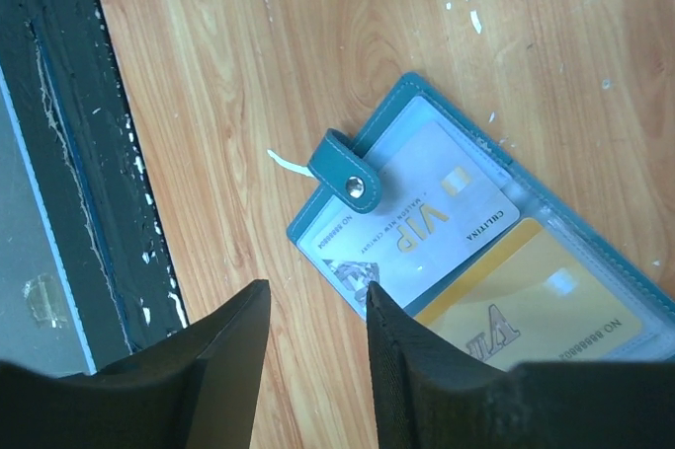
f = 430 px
To bring the tool in line with the yellow card at x=540, y=316, nudge it right.
Measured left/right from the fingertips, the pale VIP card at x=421, y=212 sits 4.5 centimeters to the right.
The camera is separated from the black base rail at x=63, y=148 by 30.5 centimeters.
The teal card holder at x=608, y=281 is located 10.4 centimeters from the end effector's fingertips.
The forward offset of the pale VIP card at x=421, y=212 from the gripper's fingertips along the gripper's pointing direction is 4.5 centimeters.
The lateral correction needed for the black base rail at x=63, y=148 is to the left.
The yellow card at x=540, y=316 sits 16.3 centimeters from the camera.
